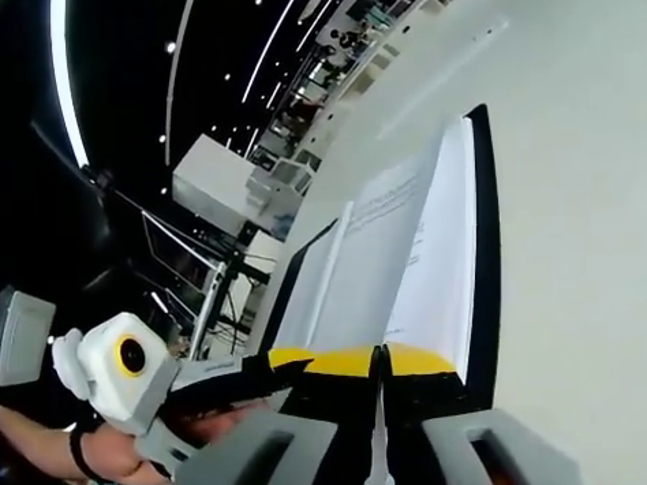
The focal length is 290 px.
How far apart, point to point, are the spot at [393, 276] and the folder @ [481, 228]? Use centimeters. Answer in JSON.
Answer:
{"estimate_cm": 7.5}
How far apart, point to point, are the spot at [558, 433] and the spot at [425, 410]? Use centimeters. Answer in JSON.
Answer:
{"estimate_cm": 6.2}
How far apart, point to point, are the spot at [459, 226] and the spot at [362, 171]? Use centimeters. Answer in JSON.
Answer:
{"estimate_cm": 30.9}
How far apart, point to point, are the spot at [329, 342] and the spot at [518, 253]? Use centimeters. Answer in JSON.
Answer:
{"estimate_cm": 17.4}
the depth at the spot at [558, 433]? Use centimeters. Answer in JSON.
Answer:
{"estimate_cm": 6.0}
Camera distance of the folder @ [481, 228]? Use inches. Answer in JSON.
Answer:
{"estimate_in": 6.0}
